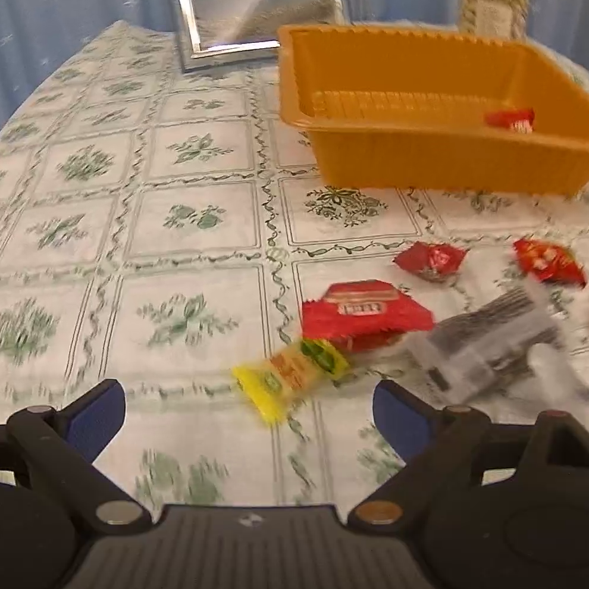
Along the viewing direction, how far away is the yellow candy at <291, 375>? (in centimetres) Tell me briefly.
The range from the camera to the yellow candy at <291, 375> is 18.8cm.
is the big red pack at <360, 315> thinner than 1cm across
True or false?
False.
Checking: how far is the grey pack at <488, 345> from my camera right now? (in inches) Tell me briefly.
The range from the camera to the grey pack at <488, 345> is 6.9in.
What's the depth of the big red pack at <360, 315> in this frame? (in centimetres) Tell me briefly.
The camera sees the big red pack at <360, 315> at a depth of 16.8cm.
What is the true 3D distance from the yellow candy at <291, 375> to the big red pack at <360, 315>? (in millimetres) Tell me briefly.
Straight-line distance, the yellow candy at <291, 375> to the big red pack at <360, 315>: 42mm.
